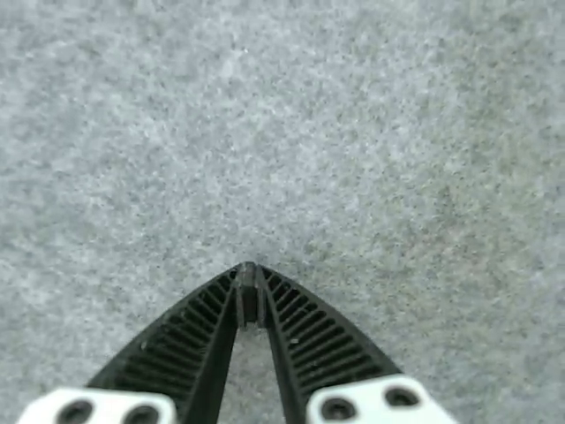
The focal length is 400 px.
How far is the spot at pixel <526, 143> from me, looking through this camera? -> Roughly 123 mm
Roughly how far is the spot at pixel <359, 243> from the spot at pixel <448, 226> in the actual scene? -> Roughly 28 mm
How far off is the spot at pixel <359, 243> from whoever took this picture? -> Roughly 126 mm
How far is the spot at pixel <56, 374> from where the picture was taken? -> Roughly 128 mm
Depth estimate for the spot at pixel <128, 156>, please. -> Roughly 120 mm
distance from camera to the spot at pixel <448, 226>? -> Roughly 126 mm
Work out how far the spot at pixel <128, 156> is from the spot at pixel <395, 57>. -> Roughly 84 mm
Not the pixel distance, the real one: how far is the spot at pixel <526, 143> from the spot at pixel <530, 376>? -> Roughly 77 mm
